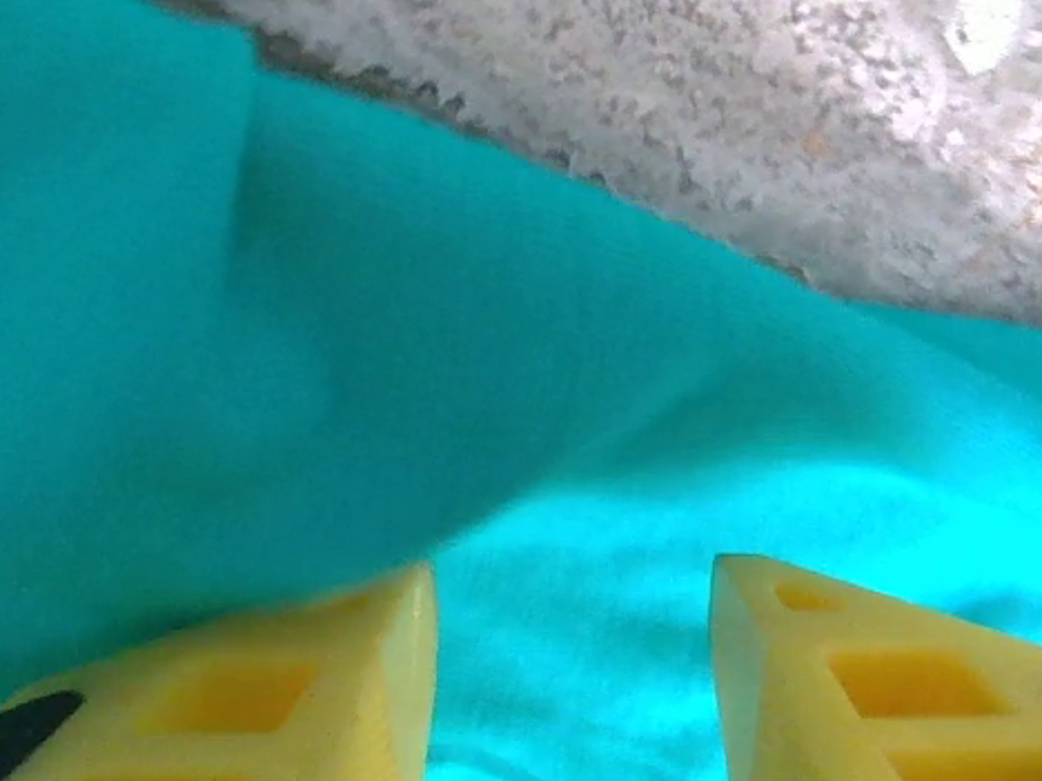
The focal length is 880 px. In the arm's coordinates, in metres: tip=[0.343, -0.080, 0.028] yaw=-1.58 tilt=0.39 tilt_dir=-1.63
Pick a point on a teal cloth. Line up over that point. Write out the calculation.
Teal cloth: at (205, 337)
Spot straight below the gripper: (541, 554)
Error right in the image ≈ -0.029 m
Error up in the image ≈ 0.037 m
Image right, in the arm's axes = (cos(yaw), sin(yaw)) = (cos(-1.58), sin(-1.58)) = (-0.009, -1.000)
Image up, in the arm's axes = (-sin(yaw), cos(yaw)) = (1.000, -0.009)
Move = error right * image right + error up * image up = -0.029 * (-0.009, -1.000) + 0.037 * (1.000, -0.009) = (0.037, 0.029) m
Target = tip + move = (0.343, -0.080) + (0.037, 0.029) = (0.380, -0.051) m
Length of the move = sqrt(0.037^2 + 0.029^2) = 0.047 m
Lined up to begin with (within 0.02 m)? 0.047 >= 0.02, so no
